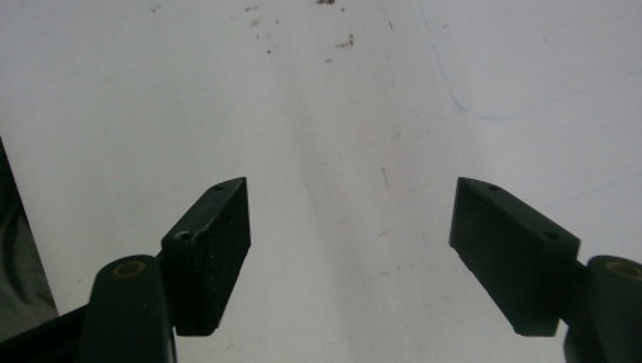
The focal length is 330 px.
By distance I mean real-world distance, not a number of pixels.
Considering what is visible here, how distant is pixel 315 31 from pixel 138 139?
0.142 metres

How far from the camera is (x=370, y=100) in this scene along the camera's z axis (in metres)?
0.230

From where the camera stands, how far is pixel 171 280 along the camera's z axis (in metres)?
0.069

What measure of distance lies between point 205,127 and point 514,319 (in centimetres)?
20.5

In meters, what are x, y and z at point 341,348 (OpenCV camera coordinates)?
(0.014, 0.116, 0.226)

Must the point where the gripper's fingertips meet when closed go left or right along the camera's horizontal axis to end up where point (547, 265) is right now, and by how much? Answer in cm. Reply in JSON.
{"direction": "right", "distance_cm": 3.8}

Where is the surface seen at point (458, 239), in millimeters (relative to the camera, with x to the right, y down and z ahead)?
(44, 19, 105)

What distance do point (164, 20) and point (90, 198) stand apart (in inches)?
5.15

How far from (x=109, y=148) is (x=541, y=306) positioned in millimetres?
247

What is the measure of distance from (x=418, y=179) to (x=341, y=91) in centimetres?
8.2

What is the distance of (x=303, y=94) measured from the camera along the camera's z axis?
227mm

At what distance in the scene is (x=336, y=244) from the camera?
227mm

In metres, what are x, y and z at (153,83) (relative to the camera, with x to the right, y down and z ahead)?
(-0.113, -0.066, 0.222)

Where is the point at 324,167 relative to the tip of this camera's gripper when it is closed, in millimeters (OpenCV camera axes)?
(-6, -16, 115)

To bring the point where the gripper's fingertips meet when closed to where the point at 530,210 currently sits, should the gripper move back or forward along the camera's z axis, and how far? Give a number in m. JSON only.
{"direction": "back", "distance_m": 0.034}

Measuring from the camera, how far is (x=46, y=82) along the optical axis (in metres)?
0.219

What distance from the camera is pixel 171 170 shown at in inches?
8.75

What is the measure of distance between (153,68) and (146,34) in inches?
0.96

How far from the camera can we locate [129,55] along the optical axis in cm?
22.1

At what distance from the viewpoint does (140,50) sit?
8.73 inches

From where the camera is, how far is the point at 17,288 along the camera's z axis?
23.3 centimetres

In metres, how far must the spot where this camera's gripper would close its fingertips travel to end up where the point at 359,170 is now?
0.119
